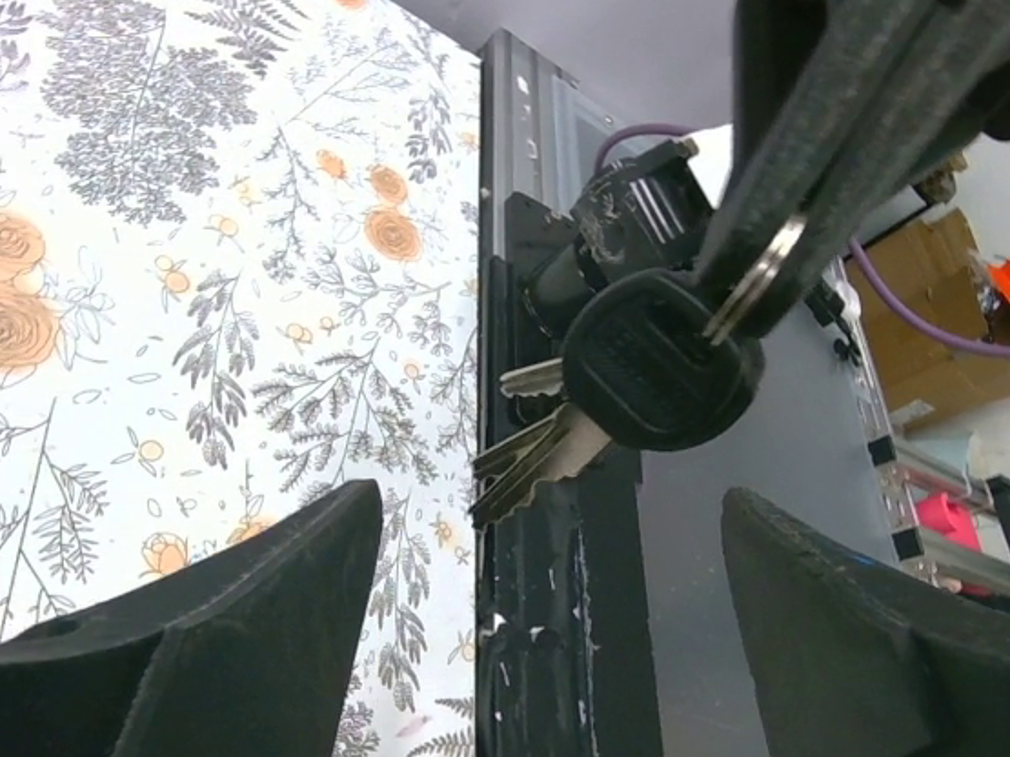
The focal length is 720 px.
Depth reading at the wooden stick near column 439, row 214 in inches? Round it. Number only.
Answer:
can't see any wooden stick
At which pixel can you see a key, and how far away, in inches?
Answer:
column 661, row 359, 4 in
